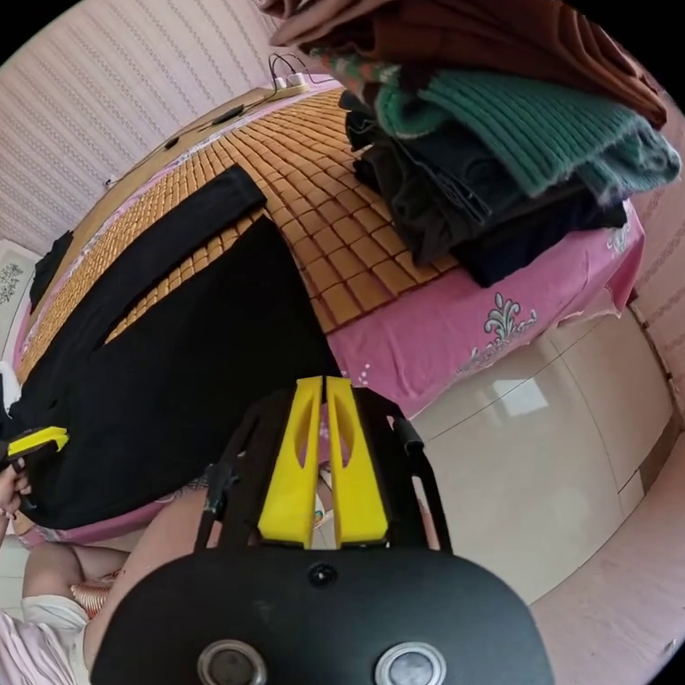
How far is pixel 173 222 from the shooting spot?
0.30 m

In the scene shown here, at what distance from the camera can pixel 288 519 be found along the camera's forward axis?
0.05 m

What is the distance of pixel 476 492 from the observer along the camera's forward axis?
432 millimetres

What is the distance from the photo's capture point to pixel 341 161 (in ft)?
0.82

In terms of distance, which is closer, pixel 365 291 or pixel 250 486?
pixel 250 486

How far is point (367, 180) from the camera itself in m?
0.21

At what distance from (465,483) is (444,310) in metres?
0.47

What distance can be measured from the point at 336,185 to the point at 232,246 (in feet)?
0.39

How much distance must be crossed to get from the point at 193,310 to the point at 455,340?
217mm

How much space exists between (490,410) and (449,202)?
508 mm

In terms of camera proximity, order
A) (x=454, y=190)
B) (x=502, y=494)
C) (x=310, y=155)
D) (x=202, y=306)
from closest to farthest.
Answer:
(x=454, y=190)
(x=202, y=306)
(x=310, y=155)
(x=502, y=494)

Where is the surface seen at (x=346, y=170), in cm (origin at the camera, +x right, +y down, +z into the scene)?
(0.7, -18.6, 23.9)

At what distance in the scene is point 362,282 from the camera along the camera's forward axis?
172 mm

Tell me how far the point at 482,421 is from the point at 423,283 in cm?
47.5

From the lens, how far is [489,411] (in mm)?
501

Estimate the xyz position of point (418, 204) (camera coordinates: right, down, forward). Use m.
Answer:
(0.051, -0.093, 0.152)

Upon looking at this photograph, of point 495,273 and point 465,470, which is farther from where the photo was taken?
point 465,470

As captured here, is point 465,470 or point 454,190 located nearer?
point 454,190

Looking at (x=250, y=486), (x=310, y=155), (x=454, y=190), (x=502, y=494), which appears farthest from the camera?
(x=502, y=494)

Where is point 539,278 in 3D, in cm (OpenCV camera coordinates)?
(15.4, -5.6, 16.1)

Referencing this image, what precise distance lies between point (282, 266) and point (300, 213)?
0.07m

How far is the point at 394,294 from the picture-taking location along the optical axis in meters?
0.16

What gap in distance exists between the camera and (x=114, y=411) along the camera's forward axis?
18.2 centimetres
